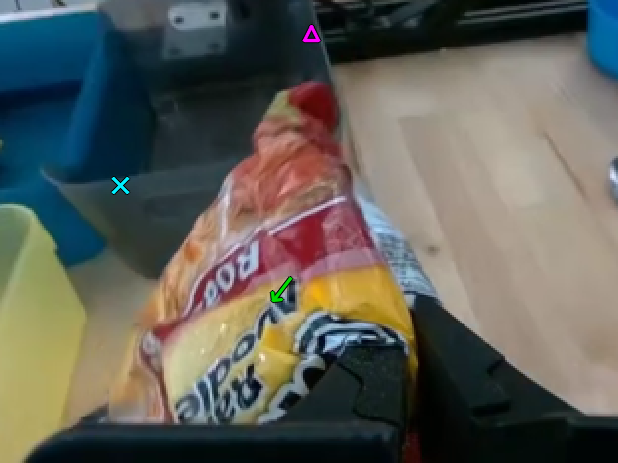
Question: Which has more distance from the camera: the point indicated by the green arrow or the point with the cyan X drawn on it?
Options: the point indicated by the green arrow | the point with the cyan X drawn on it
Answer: the point with the cyan X drawn on it

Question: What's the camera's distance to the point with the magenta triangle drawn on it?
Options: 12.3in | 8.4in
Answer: 12.3in

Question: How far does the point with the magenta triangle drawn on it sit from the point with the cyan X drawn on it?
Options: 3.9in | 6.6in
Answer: 6.6in

